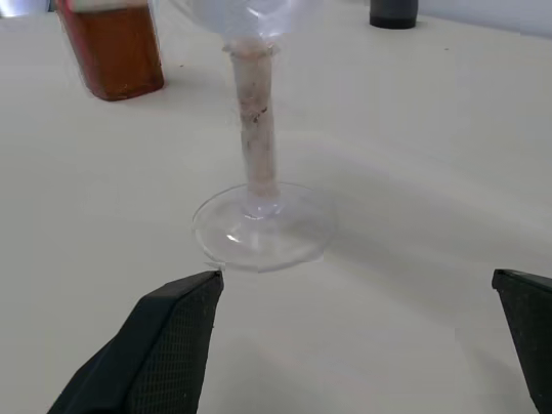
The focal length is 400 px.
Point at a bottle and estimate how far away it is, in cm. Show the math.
Position in the image: (111, 33)
Edges: (75, 52), (155, 37)
Span in pixels = √((155 - 75)² + (52 - 37)²) = 81 px
Actual span ≈ 5.7 cm
Depth = focal length · actual span / span in pixels = 400 · 5.7 / 81 = 28.1 cm
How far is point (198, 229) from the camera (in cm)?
19.6
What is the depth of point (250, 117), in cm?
15.0
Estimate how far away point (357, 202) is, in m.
0.212
